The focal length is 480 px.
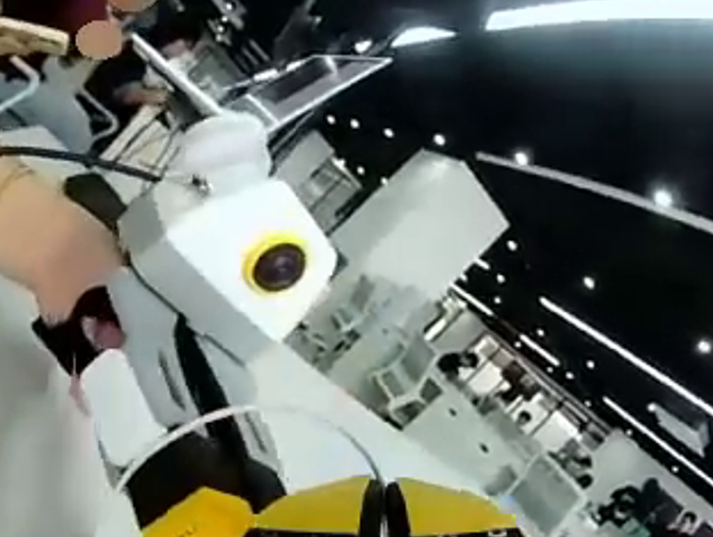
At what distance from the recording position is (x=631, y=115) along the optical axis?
257.3cm

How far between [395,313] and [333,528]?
416.7cm

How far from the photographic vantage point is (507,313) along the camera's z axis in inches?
210.23

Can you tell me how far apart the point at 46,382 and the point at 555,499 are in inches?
95.91

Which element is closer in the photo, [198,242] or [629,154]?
[198,242]

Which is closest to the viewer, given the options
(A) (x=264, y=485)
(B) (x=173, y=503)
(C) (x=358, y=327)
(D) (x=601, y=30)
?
(B) (x=173, y=503)

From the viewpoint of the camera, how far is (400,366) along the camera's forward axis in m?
3.59

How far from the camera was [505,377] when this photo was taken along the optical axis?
16.949 ft

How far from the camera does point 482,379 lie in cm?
517.7

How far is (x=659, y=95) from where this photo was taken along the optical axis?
2.27 metres

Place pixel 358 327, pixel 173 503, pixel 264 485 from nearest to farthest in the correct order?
pixel 173 503 < pixel 264 485 < pixel 358 327

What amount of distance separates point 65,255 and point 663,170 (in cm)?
331.7

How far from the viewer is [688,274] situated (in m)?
3.16

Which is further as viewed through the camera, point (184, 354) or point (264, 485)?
point (184, 354)

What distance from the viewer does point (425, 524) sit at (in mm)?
86

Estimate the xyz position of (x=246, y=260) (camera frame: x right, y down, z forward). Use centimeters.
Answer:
(-4.2, -0.3, 18.1)

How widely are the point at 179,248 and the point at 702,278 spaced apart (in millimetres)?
3951

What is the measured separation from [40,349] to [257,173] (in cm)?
17.7

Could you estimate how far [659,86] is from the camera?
2.22m

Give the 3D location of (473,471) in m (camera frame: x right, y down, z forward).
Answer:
(0.663, 1.172, 2.566)

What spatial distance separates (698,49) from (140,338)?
8.793 ft

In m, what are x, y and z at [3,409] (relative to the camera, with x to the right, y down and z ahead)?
(-0.171, 0.067, 0.181)

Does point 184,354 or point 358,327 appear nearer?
point 184,354
